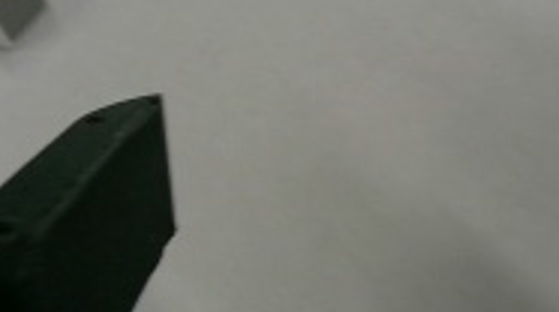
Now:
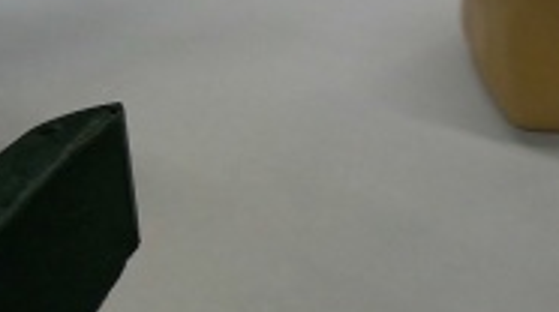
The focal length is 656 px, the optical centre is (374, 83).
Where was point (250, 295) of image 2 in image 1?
out of view
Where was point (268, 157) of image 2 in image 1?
out of view
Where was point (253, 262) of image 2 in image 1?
out of view
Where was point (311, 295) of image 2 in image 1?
out of view
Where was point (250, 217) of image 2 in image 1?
out of view
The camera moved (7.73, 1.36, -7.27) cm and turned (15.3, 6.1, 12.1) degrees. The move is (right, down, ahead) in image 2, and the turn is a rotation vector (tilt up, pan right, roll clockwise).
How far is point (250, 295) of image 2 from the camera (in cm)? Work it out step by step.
In image 1: out of view, so can't triangulate
Depth: about 18.9 cm
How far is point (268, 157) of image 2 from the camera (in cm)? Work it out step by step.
In image 1: out of view, so can't triangulate
Depth: about 23.3 cm
